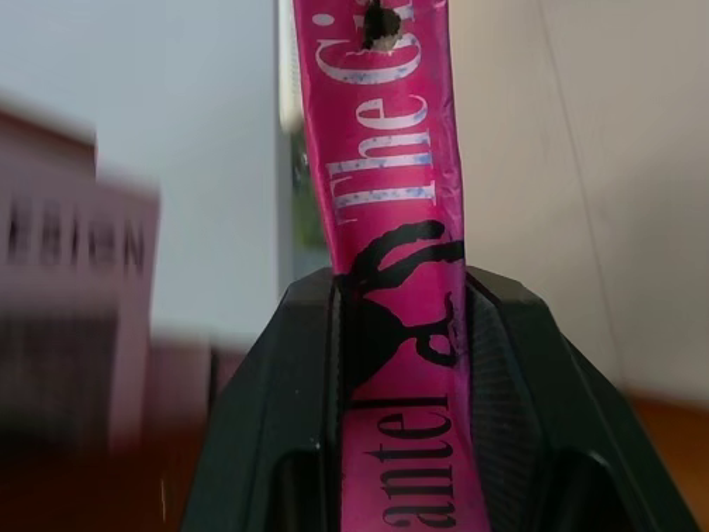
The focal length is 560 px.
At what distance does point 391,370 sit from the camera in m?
0.087

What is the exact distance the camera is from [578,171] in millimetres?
368

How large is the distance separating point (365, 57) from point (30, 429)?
0.130 m

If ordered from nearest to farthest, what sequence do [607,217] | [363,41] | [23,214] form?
[363,41]
[23,214]
[607,217]

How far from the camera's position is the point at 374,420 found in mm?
89

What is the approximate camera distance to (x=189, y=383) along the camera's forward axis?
0.218m

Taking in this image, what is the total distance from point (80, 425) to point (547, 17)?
1.294ft

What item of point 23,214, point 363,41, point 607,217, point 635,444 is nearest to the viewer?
point 635,444

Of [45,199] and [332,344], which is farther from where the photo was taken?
[45,199]

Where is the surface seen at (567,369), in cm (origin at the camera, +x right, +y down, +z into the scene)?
(2.5, 1.2, 6.5)

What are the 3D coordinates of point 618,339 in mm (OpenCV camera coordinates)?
(160, 45, 338)

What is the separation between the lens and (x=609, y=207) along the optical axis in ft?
1.134

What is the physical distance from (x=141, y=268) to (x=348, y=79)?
0.418 feet

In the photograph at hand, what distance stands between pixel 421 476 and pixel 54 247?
0.382ft

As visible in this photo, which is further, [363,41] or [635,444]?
[363,41]

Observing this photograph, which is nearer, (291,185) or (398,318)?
(398,318)

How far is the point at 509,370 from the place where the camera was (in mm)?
67

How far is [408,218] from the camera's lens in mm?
83

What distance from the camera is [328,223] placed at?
0.085 metres

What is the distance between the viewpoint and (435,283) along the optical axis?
8.4 cm

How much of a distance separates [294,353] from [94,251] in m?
0.119

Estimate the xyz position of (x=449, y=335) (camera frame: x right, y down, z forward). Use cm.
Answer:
(1.4, 1.0, 8.5)

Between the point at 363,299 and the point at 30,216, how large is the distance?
104 millimetres
